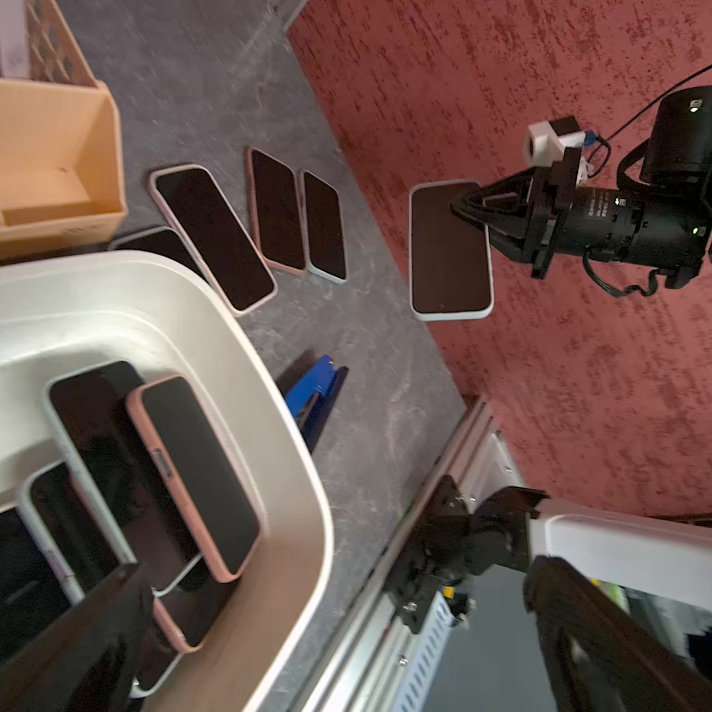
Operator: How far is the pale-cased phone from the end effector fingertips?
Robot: About 13.5 inches
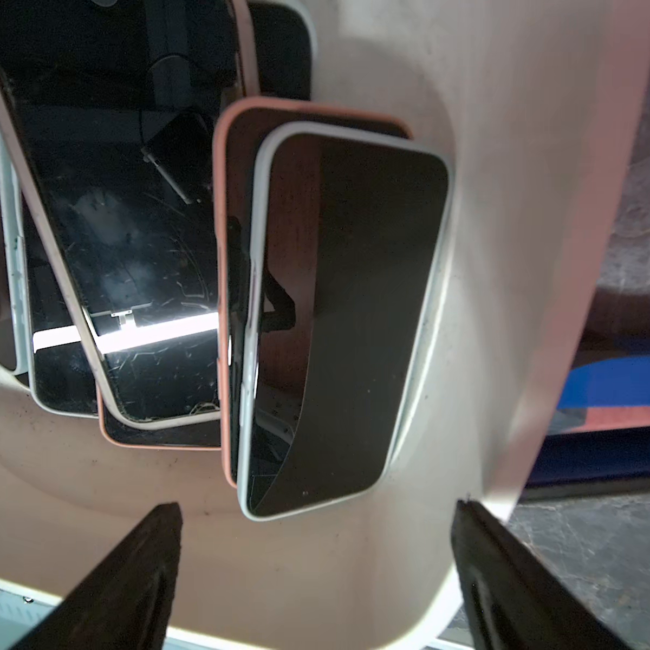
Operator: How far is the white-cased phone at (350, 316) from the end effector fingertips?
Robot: About 3.0 inches
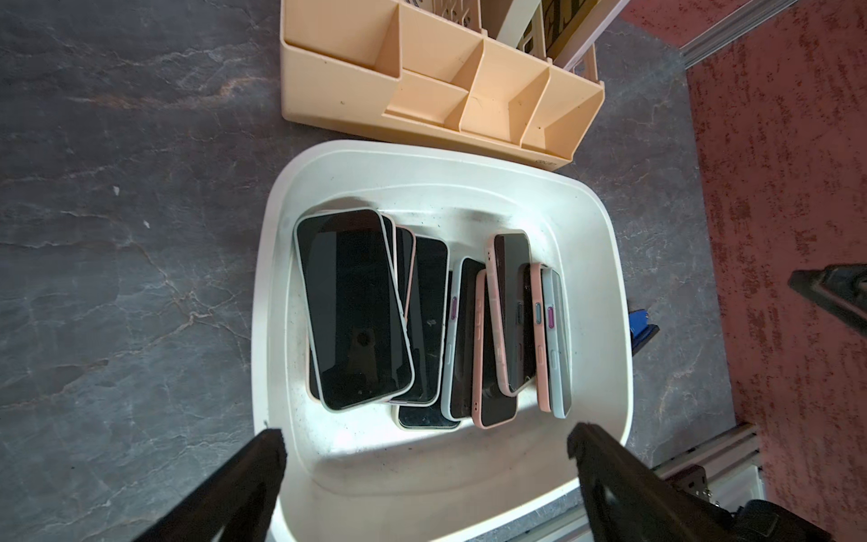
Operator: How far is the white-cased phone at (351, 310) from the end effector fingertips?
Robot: About 6.6 inches
